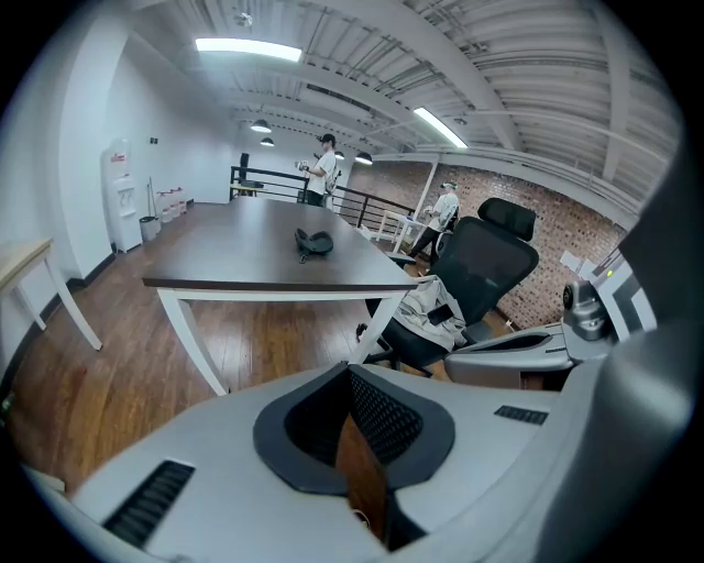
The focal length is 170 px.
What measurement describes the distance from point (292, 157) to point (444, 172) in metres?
5.057

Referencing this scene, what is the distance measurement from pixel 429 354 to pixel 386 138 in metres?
5.609

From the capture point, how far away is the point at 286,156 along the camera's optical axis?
16.513ft

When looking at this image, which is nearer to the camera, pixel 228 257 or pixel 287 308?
pixel 228 257

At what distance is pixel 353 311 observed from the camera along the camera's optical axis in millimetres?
1451

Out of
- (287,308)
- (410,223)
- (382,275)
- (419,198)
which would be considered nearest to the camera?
(382,275)

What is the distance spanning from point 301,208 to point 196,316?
43.21 inches

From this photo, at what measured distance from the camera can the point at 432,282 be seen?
0.870 meters

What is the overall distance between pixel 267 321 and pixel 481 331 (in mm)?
1226

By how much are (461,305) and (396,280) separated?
0.533 m

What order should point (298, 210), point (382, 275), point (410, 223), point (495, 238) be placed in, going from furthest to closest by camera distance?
1. point (410, 223)
2. point (298, 210)
3. point (495, 238)
4. point (382, 275)

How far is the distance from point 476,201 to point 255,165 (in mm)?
6583

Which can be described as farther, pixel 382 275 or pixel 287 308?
pixel 287 308

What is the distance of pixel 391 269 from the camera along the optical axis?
1.957ft

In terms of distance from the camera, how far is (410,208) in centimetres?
424.3

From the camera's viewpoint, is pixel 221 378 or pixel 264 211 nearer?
pixel 221 378

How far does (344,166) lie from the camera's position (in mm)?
6095

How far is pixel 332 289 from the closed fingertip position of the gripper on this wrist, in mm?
320

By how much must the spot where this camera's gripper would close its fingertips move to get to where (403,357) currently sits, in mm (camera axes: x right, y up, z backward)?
(216, -281, -511)

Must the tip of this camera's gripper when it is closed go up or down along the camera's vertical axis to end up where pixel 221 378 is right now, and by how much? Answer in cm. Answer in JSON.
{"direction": "down", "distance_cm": 40.5}

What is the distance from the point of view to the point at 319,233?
635mm

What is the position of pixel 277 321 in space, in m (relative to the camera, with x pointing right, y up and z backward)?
(-0.508, -0.330, -1.130)

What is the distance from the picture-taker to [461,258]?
0.836 metres

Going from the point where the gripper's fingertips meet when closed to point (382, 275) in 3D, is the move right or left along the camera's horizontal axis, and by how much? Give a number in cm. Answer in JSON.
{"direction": "right", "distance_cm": 10.3}

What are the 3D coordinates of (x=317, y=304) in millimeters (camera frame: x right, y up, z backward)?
(-264, -241, -1407)

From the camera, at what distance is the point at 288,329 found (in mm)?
1105

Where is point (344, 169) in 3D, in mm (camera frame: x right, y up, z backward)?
(-132, 4382, -6188)
